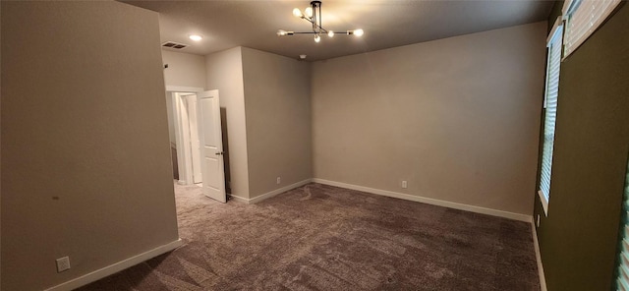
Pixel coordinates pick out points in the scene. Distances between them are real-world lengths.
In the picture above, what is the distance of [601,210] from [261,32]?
11.6 ft

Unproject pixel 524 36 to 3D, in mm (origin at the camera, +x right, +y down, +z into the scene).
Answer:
(2619, -1355, 3352)

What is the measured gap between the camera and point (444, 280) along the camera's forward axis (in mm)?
2410

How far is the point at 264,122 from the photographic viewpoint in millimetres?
4676

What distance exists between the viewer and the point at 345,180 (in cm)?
532

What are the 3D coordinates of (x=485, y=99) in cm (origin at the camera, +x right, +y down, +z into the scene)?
(235, -63, 371)

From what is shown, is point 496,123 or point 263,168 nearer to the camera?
point 496,123

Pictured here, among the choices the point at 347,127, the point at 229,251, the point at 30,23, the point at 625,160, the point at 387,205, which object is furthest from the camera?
the point at 347,127

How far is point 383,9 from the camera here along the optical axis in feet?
9.12

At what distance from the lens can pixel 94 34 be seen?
7.91 feet

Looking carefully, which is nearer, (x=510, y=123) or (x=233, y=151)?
(x=510, y=123)

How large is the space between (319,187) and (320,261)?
8.77ft

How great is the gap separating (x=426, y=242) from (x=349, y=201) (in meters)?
1.63

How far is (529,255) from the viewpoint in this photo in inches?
108

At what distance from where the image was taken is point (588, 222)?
4.01 ft

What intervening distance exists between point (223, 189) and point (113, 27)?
275 cm

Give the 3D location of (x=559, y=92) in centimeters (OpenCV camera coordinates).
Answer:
(194, -42, 212)

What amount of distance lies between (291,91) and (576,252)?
4.47 meters

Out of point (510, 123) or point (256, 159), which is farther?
point (256, 159)

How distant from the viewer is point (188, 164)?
5797 millimetres

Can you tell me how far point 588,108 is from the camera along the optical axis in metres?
1.36

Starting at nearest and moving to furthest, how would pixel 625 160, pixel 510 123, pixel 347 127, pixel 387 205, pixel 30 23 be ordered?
1. pixel 625 160
2. pixel 30 23
3. pixel 510 123
4. pixel 387 205
5. pixel 347 127

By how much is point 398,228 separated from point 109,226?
10.5ft
